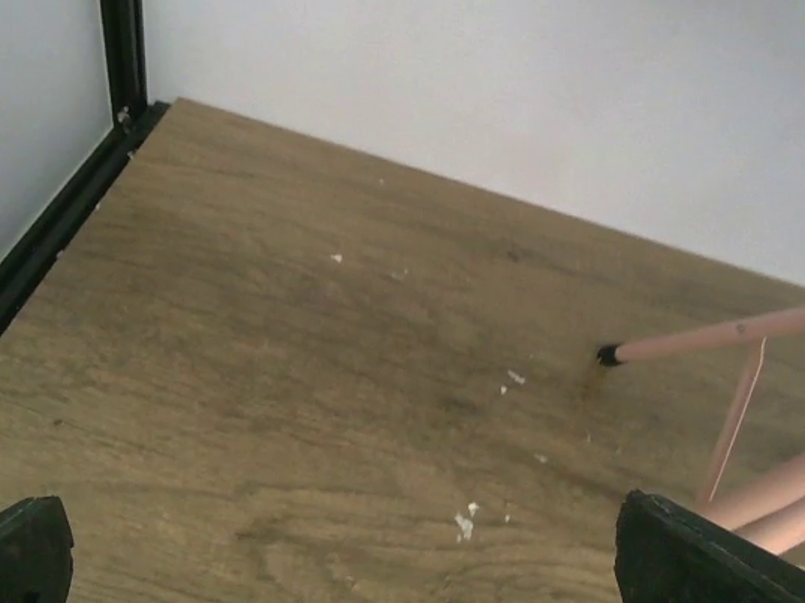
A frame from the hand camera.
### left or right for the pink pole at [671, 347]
Right for the pink pole at [671, 347].

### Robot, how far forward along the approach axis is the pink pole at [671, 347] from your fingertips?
About 30 cm, forward only.

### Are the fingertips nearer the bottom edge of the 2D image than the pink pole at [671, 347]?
Yes.

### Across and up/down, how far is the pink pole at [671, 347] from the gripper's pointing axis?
It's 24 cm right and 13 cm down in the gripper's frame.

